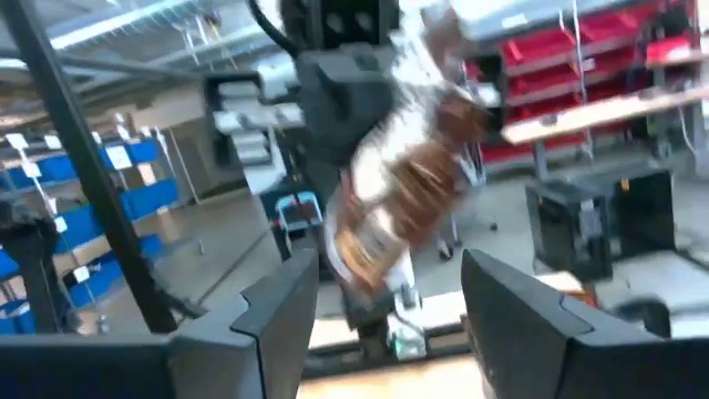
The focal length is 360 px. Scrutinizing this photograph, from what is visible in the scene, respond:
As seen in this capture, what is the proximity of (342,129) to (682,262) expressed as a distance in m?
2.542

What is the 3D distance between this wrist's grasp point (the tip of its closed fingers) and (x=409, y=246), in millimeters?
27

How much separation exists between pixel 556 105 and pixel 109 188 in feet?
12.872

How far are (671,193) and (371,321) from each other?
2.272 m

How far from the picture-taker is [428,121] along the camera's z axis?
0.395 feet

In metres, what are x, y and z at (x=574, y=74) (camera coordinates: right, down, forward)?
(2.137, -1.241, 3.480)

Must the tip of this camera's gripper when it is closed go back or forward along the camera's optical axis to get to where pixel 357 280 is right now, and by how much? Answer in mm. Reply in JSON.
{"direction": "forward", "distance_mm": 46}

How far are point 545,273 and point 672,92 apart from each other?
177.5 cm

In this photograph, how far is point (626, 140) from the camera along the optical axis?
155.03 inches

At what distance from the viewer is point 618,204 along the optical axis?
202.0cm

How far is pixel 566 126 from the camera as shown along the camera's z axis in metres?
2.751

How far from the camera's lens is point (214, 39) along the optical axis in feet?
13.775

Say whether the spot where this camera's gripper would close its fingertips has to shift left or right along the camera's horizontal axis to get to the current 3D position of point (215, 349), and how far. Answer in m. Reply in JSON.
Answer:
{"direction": "left", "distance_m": 0.028}

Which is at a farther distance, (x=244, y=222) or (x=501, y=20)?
(x=244, y=222)

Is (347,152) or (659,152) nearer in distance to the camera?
(347,152)

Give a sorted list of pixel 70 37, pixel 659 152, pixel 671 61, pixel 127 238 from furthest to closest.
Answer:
1. pixel 70 37
2. pixel 659 152
3. pixel 671 61
4. pixel 127 238

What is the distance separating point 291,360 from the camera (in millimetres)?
77

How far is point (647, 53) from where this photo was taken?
10.653 ft

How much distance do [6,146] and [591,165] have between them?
4.812m

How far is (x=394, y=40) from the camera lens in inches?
8.89

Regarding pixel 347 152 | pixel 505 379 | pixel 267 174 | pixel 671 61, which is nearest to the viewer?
pixel 505 379

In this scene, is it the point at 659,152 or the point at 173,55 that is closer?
the point at 659,152

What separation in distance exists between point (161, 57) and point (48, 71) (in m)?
4.429

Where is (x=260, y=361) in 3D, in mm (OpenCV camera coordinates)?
(-16, 26, 59)

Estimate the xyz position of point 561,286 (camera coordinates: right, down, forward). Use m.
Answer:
(0.400, 0.165, 0.695)

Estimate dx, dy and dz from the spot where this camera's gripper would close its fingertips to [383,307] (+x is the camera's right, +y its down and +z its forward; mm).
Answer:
(34, 149, 459)

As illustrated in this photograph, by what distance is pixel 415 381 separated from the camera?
1.868ft
